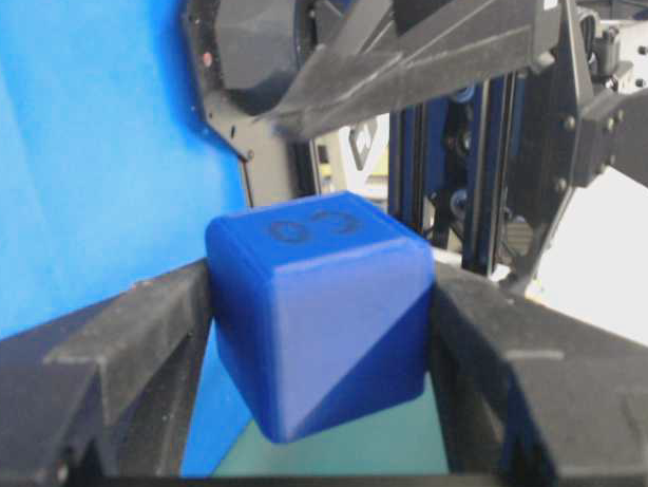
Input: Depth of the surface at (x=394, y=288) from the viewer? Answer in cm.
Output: 13.9
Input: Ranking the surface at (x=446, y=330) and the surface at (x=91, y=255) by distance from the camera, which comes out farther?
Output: surface at (x=91, y=255)
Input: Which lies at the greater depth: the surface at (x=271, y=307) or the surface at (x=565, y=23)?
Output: surface at (x=565, y=23)
